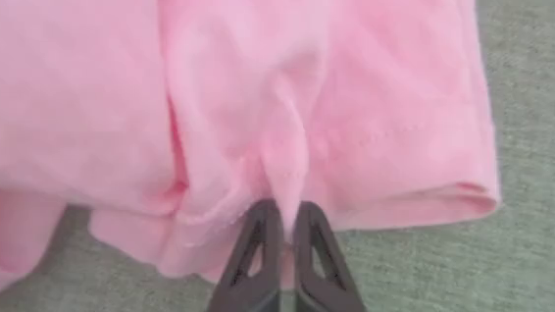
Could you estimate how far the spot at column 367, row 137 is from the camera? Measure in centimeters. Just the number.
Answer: 10.3
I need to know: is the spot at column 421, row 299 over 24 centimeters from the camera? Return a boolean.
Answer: False
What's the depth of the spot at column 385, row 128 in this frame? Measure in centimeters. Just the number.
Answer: 10.3
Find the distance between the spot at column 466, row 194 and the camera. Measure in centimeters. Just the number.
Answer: 10.2
